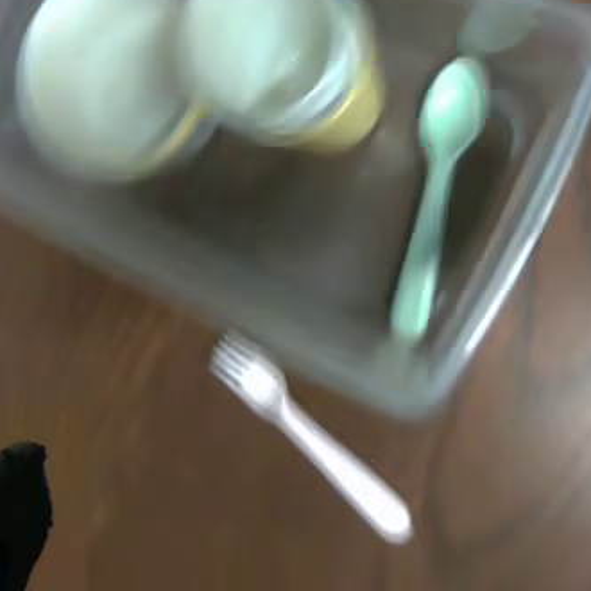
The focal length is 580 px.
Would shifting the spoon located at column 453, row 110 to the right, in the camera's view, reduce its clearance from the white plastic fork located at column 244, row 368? no
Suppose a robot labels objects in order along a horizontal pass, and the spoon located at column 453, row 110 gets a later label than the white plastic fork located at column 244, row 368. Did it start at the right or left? left
